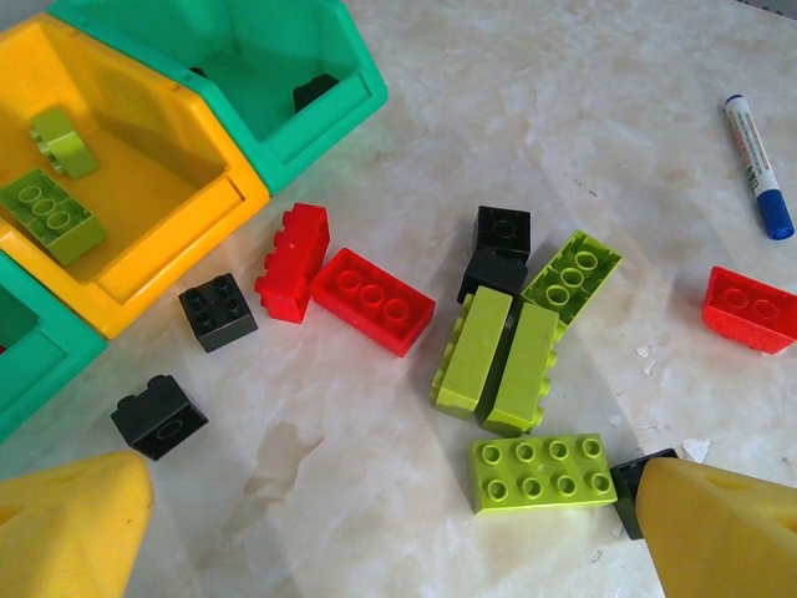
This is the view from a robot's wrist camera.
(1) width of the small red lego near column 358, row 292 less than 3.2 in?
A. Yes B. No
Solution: A. Yes
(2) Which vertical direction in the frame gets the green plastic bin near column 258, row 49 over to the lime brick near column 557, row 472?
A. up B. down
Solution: B. down
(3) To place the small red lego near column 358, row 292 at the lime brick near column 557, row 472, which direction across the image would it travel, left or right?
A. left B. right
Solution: B. right
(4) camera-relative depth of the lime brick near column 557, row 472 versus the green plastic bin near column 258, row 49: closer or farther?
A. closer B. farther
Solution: A. closer
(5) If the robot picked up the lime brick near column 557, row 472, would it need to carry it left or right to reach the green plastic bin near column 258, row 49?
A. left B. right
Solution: A. left
